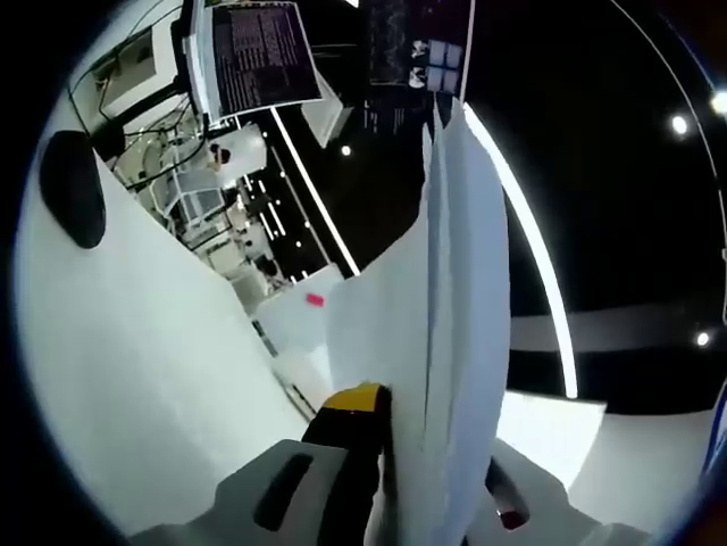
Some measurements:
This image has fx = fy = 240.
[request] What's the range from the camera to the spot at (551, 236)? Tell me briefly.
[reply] Close to 5.9 feet.
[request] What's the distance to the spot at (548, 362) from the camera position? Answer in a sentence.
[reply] The depth is 7.6 feet.
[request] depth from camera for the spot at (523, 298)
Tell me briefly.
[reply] Depth: 7.5 feet.
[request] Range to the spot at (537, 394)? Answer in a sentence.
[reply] The depth is 8.0 feet.
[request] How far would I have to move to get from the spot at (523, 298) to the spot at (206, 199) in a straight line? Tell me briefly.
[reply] Around 11.9 feet, point to point.
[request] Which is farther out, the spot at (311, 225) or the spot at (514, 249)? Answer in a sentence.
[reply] The spot at (311, 225) is the more distant one.
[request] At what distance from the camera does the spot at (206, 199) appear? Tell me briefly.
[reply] Around 6.5 feet.
